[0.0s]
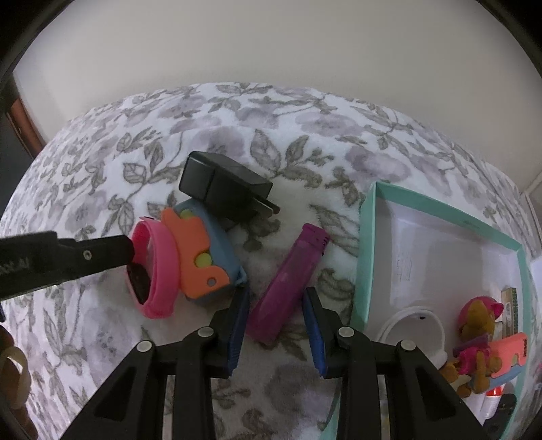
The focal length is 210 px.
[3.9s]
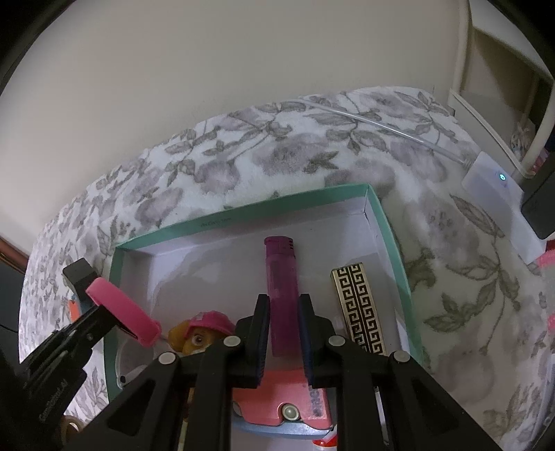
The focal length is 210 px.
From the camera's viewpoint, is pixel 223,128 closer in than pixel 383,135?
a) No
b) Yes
a) No
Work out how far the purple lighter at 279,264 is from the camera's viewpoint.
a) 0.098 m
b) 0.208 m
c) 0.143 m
c) 0.143 m
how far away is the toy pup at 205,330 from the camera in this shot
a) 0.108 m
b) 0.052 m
a) 0.108 m
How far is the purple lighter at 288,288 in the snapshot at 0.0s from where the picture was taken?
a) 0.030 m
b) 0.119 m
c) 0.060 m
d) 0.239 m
b) 0.119 m
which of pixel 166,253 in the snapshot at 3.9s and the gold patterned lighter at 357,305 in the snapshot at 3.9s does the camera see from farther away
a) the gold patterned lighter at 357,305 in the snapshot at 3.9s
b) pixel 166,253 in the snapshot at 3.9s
b) pixel 166,253 in the snapshot at 3.9s
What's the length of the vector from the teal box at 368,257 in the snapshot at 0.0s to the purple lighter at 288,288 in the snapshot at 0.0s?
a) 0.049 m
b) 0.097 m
a) 0.049 m
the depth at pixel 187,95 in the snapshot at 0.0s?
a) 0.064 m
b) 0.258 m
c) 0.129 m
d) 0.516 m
b) 0.258 m
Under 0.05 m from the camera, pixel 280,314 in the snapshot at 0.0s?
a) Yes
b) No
b) No
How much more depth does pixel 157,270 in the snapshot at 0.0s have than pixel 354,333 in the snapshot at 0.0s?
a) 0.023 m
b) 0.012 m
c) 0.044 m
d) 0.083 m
a) 0.023 m
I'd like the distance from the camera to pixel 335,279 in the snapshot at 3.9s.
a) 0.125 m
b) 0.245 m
a) 0.125 m
